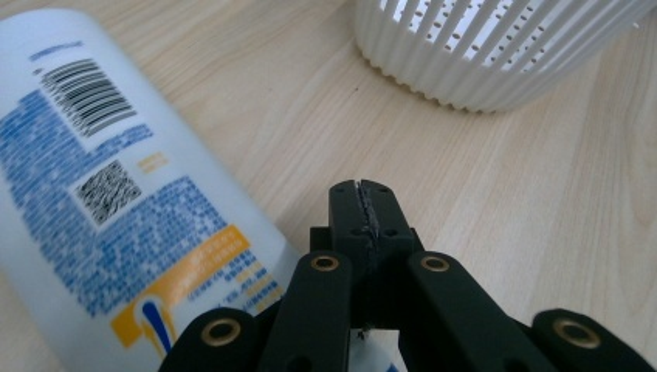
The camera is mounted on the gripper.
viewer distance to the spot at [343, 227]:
8.1 cm
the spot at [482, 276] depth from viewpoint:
12.8 cm
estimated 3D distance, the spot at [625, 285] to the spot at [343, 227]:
13.2 cm
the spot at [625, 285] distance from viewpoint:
13.5 cm
